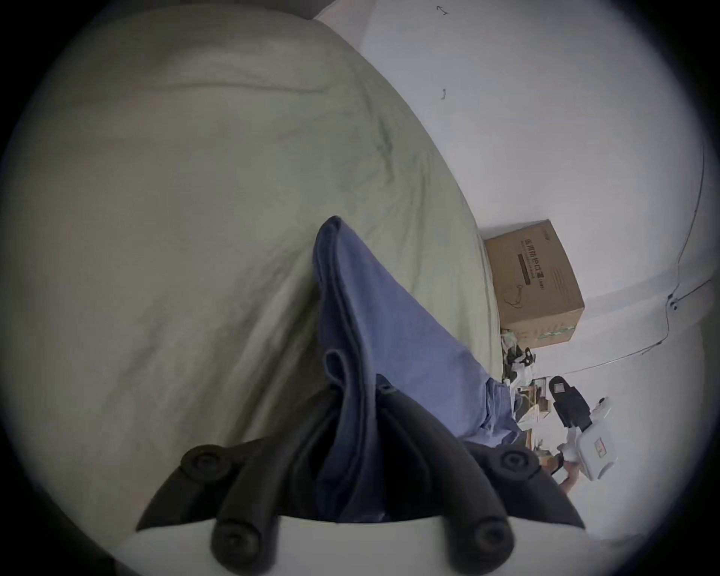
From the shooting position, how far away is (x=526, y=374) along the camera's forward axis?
0.789 metres

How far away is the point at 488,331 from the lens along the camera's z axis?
56.6 cm

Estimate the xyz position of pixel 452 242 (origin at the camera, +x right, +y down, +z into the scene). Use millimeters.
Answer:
(198, -101, 424)

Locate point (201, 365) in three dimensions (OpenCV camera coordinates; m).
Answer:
(-0.062, 0.030, 0.065)

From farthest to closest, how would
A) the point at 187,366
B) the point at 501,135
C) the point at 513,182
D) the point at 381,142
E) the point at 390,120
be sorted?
the point at 513,182
the point at 501,135
the point at 390,120
the point at 381,142
the point at 187,366

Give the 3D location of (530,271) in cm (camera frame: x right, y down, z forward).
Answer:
(93.1, -9.5, 92.6)

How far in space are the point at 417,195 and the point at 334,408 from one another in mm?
328

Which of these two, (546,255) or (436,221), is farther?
(546,255)

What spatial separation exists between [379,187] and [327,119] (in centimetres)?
9.3

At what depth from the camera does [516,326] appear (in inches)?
35.16

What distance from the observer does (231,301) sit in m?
0.078

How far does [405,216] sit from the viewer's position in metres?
0.252

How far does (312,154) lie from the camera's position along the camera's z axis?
0.141 metres

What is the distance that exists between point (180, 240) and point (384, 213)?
0.601 feet

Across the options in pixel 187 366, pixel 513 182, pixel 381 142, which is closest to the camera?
pixel 187 366

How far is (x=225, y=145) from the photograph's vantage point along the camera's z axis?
3.43 inches

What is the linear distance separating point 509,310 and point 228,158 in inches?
47.31

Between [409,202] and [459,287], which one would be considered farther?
[459,287]

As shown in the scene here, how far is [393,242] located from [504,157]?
101.5cm

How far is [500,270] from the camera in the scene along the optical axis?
1060 mm

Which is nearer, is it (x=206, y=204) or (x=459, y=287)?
(x=206, y=204)

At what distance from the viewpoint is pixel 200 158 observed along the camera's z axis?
0.248 ft

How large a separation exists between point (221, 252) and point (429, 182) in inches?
17.36
